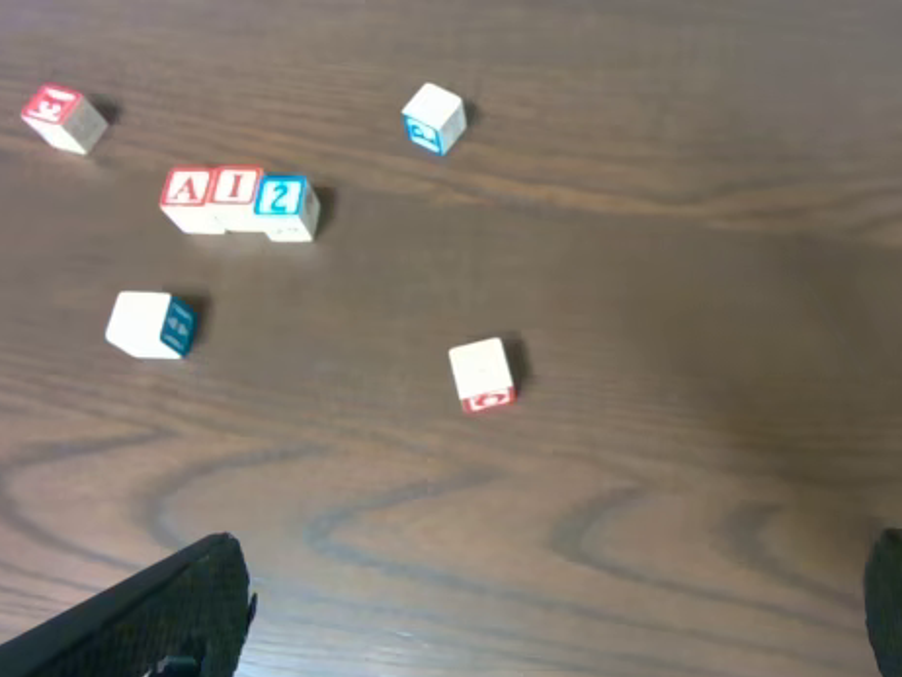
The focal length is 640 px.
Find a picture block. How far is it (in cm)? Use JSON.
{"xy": [151, 328], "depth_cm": 36.2}
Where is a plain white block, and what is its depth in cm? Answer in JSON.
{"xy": [477, 359], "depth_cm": 35.7}
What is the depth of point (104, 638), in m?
0.07
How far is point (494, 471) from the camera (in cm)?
36.2
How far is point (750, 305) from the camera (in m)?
0.40
